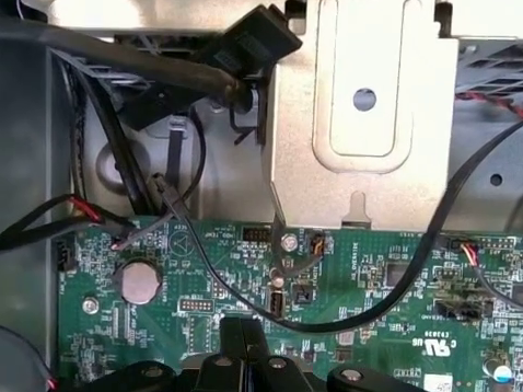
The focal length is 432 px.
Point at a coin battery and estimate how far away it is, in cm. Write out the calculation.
Position in the image: (141, 280)
Opposite edges: (119, 294), (158, 268)
Size in the image = √((158 - 119)² + (294 - 268)²) = 47 px
Real size ≈ 2.2 cm
Depth = focal length × real size / size in the image = 432 × 2.2 / 47 = 20.2 cm
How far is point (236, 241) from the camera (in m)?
0.206
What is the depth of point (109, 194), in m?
0.224
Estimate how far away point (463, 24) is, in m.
0.117
